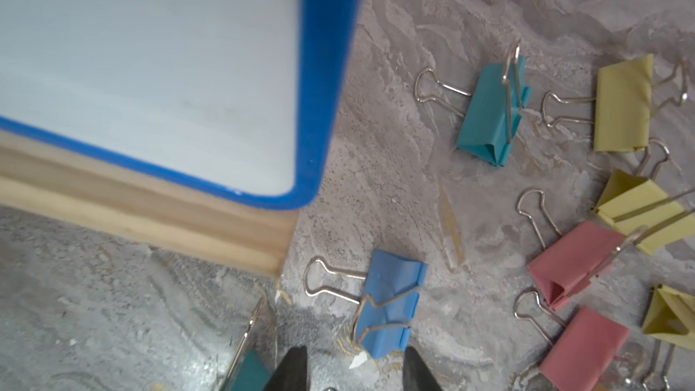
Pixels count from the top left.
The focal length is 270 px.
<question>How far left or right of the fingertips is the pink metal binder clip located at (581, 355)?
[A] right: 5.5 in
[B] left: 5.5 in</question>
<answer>[A] right: 5.5 in</answer>
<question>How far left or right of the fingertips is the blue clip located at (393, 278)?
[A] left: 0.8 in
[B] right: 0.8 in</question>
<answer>[B] right: 0.8 in</answer>
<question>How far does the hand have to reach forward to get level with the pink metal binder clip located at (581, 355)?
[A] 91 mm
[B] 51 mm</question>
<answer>[B] 51 mm</answer>
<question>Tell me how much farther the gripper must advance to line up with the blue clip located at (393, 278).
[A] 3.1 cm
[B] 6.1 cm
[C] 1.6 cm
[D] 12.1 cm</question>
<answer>[B] 6.1 cm</answer>
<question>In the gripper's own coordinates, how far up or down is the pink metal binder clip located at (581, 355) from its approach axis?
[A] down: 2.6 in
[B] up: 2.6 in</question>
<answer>[A] down: 2.6 in</answer>
